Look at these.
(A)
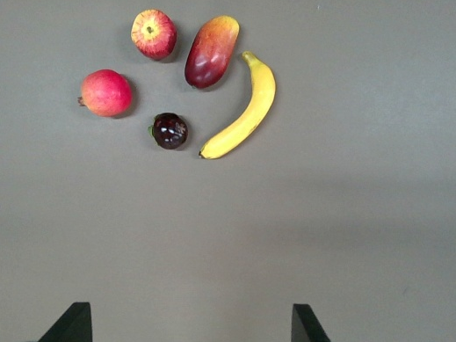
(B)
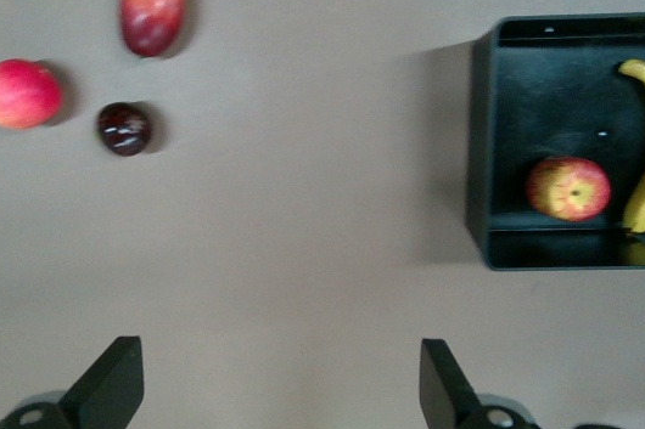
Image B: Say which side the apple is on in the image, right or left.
right

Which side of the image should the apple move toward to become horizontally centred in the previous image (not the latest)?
right

